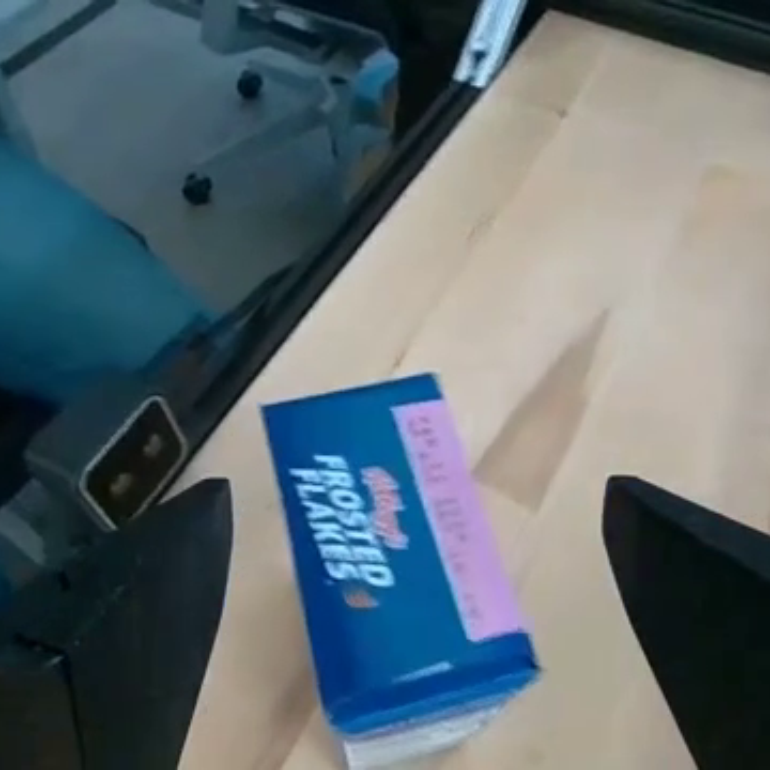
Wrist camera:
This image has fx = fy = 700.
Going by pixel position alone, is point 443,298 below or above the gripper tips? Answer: Above
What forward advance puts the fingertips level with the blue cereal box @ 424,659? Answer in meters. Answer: 0.01 meters
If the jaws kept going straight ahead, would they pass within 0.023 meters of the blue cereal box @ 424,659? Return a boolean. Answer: False
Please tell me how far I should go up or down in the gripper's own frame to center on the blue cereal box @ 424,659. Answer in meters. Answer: Down: 0.04 meters
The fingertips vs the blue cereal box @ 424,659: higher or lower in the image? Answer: Higher
